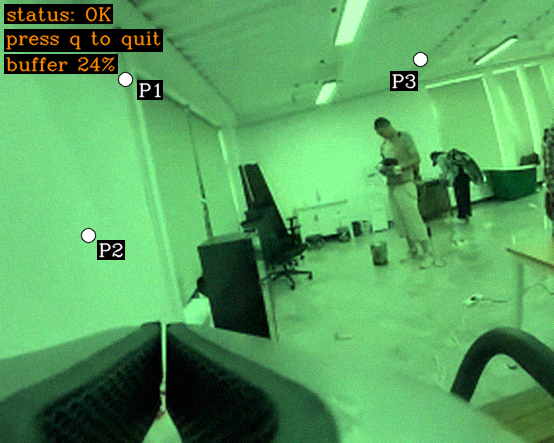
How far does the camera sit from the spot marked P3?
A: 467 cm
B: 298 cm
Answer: A: 467 cm
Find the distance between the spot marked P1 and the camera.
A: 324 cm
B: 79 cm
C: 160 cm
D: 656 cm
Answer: C: 160 cm
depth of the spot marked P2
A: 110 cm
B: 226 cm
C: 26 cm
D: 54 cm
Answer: A: 110 cm
